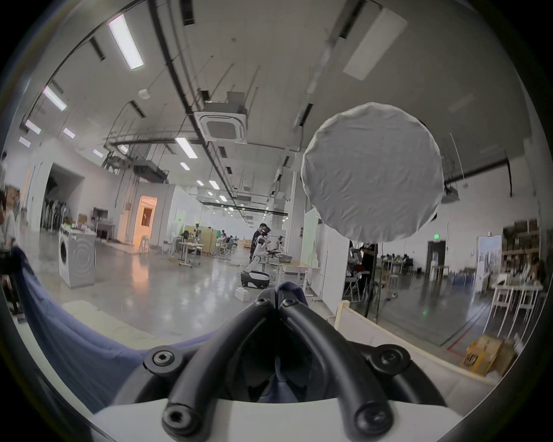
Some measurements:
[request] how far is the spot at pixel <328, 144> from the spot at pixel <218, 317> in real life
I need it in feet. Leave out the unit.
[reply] 8.5
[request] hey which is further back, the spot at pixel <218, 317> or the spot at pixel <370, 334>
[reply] spot at pixel <218, 317>
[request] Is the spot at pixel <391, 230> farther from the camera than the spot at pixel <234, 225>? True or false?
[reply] False.
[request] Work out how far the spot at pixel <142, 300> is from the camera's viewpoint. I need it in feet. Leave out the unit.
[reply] 6.2
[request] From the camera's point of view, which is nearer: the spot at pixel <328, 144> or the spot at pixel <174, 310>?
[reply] spot at pixel <328, 144>
